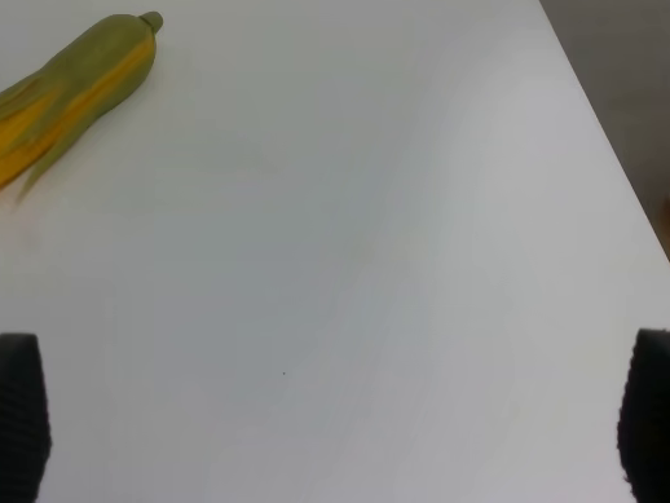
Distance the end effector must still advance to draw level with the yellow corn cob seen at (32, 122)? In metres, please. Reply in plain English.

The yellow corn cob seen at (32, 122) lies ahead of the gripper tips, along the gripper axis, by 0.363 m.

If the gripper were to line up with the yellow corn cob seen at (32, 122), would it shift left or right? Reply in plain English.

The lateral correction needed for the yellow corn cob seen at (32, 122) is to the left.

